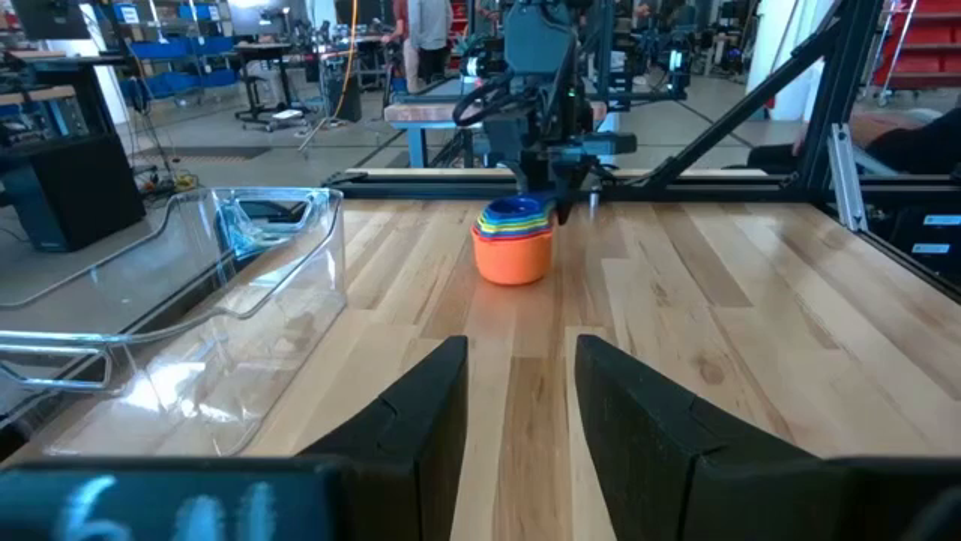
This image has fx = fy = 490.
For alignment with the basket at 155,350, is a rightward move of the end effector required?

no

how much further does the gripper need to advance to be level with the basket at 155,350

roughly 13.7 cm

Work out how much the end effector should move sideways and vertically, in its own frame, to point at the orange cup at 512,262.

1.7 cm right, 10.0 cm down

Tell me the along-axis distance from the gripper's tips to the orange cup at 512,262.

roughly 36.9 cm

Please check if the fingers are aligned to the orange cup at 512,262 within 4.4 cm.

no

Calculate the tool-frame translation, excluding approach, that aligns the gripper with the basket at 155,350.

19.0 cm left, 7.4 cm down

